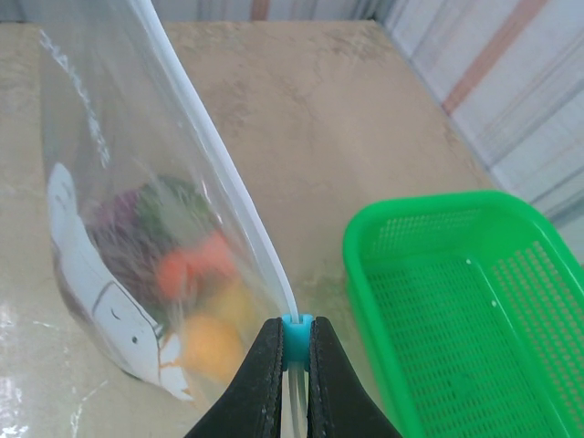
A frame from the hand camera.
- Give the depth of the spot at pixel <556, 251> relative to the camera.
- 39.7 cm
- Give the depth of the spot at pixel <280, 156> relative to the camera.
- 50.1 cm
- Give the depth of the small blue slider at <293, 328> relative to the camera.
- 8.9 cm
